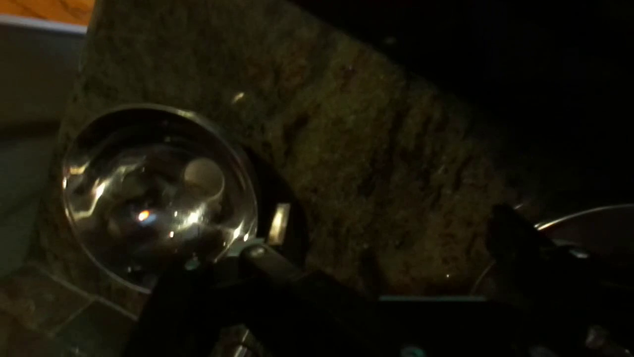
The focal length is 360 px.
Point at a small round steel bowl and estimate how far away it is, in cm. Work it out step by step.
Pixel: (159, 199)
Endpoints: (72, 229), (241, 148)
Size in pixels = sqrt((241 - 72)^2 + (229 - 148)^2) = 187 px
Real size ≈ 11.1 cm
Distance from the camera = focal length * real size / size in pixels = 360 * 11.1 / 187 = 21.4 cm
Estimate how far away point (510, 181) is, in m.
0.236
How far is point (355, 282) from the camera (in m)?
0.270
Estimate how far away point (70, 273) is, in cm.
31.2
